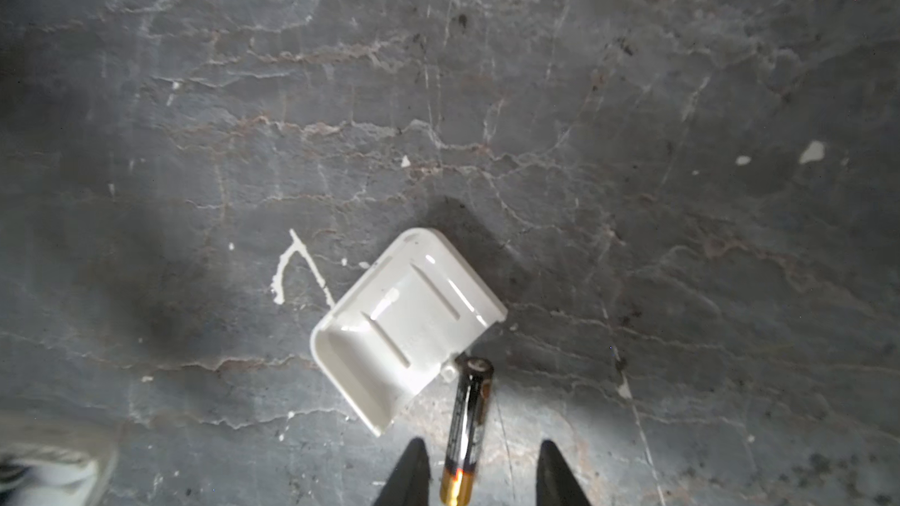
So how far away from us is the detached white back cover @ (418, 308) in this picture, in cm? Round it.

~12 centimetres

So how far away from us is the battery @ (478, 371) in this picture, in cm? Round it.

~12 centimetres

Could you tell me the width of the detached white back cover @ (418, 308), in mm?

~37 millimetres

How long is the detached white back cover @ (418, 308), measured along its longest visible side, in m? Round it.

~0.06 metres

